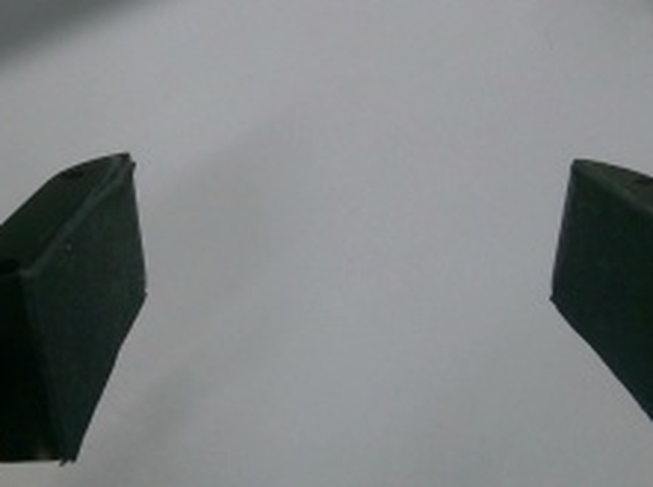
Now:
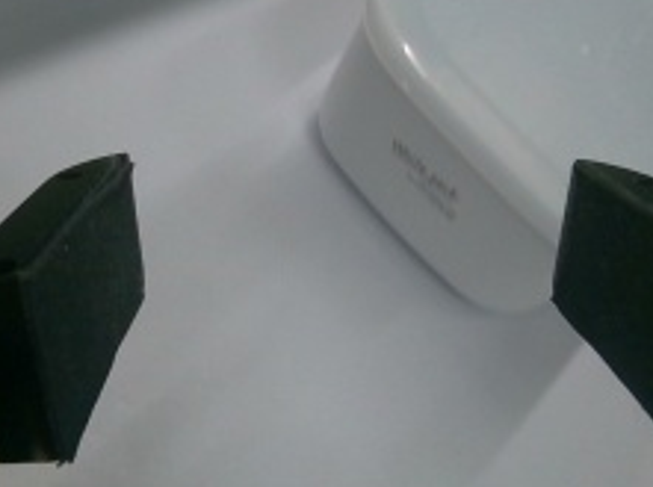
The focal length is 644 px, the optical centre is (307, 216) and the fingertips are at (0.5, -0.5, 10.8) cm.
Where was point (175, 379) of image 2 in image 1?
[178, 371]
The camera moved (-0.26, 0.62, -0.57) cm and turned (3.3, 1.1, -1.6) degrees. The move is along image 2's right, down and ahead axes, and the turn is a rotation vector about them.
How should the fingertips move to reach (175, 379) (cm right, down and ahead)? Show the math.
Same point in image 1: (178, 371)
Lens distortion: small
With the camera's turn undone = (178, 371) rotated by (-3.3, -1.1, 1.6) degrees = (158, 408)
Disparity in y = 408 − 379 = 29 px
Pixels from centre = 408 − 216 = 192 px
Depth = (focal length × move down − pixels from centre × move ahead) / disparity = (644 × 0.62 − 192 × (-0.57)) / 29 = (399.28 − (-109.44)) / 29 = 508.72 / 29 = 17.5 cm
Right of the camera = (x − centre x) × depth / focal length = (175 − 307) × 17.5 / 644 = -3.6 cm
Down from the camera = (y − centre y) × depth / focal length = (379 − 216) × 17.5 / 644 = 4.4 cm
From the fingertips = (right, down, depth) − fingertips = (-3.6, 4.4, 17.5) − (0.5, -0.5, 10.8) = (-4.1, 4.9, 6.7) cm
Would the fingertips close on that exact spot? no
